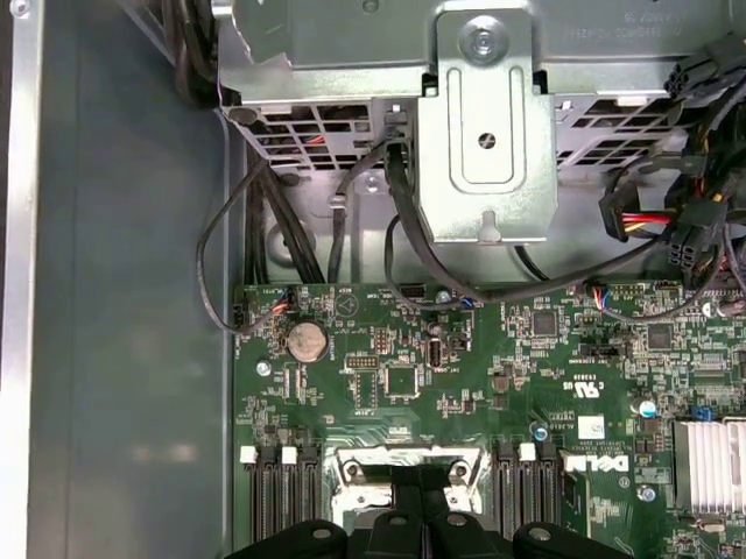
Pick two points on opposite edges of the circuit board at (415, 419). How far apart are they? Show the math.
Real size ≈ 23.0 cm
Opposite edges: (234, 417), (688, 424)
Size in pixels = √((688 - 234)² + (424 - 417)²) = 454 px
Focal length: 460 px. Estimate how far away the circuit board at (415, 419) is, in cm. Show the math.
Distance = focal length · real size / size in pixels = 460 · 23.0 / 454 = 23.3 cm
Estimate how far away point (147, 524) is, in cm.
16.1
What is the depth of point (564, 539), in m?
0.093
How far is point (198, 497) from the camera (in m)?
0.205
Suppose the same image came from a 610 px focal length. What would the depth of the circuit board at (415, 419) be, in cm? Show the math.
Distance = focal length · real size / size in pixels = 610 · 23.0 / 454 = 30.9 cm
